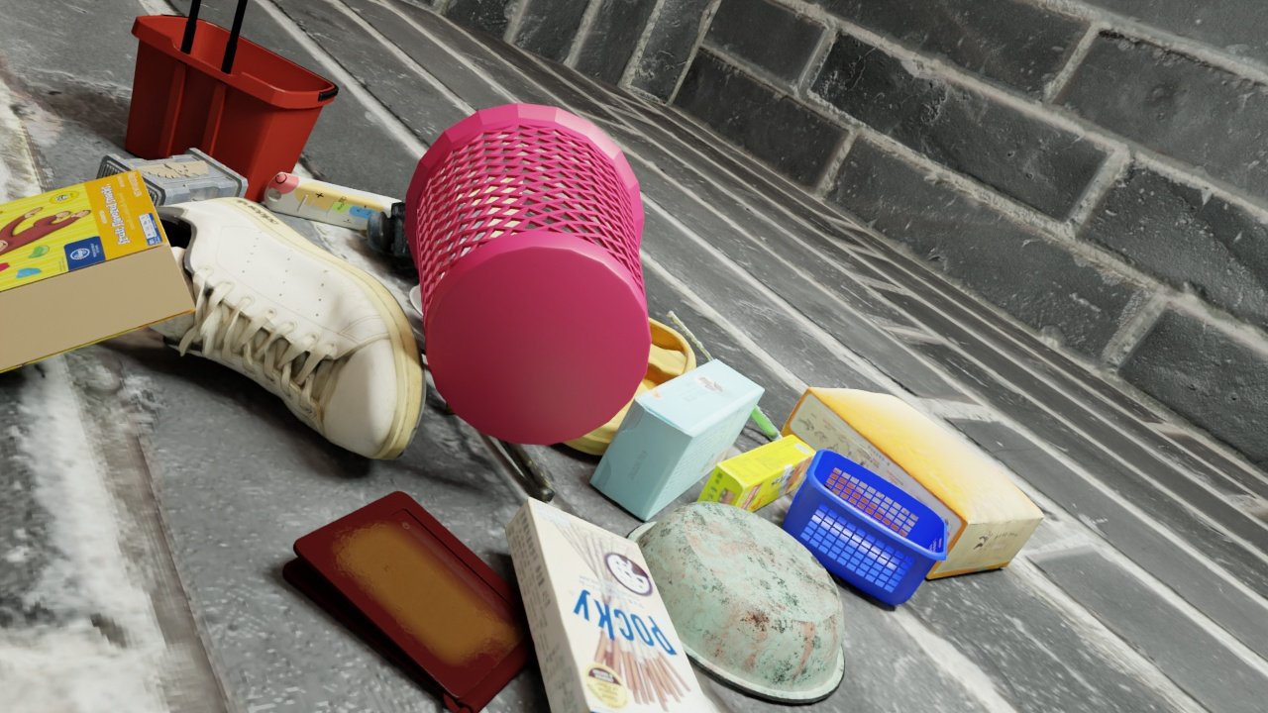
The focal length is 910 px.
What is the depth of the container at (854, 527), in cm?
69.1
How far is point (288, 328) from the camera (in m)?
0.485
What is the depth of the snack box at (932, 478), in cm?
83.1
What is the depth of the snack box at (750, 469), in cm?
71.5
